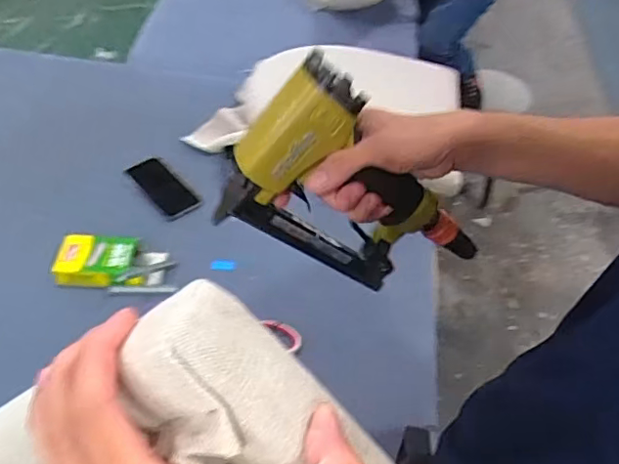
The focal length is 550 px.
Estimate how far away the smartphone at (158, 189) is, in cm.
99.7
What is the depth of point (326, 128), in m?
0.424
